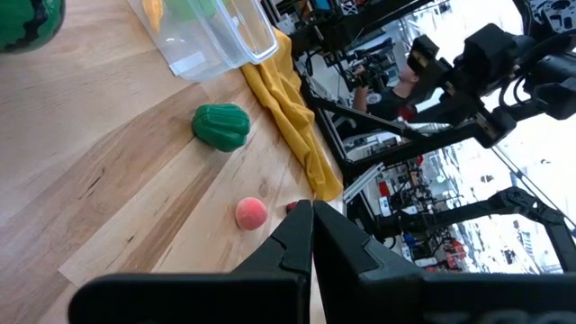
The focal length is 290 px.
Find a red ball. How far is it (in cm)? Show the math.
Location: (250, 210)
Endpoints: (252, 197), (252, 229)
Size in pixels = 229 - 197 = 32 px
Actual size ~ 3.4 cm
Distance = focal length * actual size / size in pixels = 290 * 3.4 / 32 = 30.8 cm
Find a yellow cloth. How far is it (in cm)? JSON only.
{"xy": [273, 79], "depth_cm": 50.3}
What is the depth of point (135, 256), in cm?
19.0
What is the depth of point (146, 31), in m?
0.271
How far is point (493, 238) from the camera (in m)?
2.822
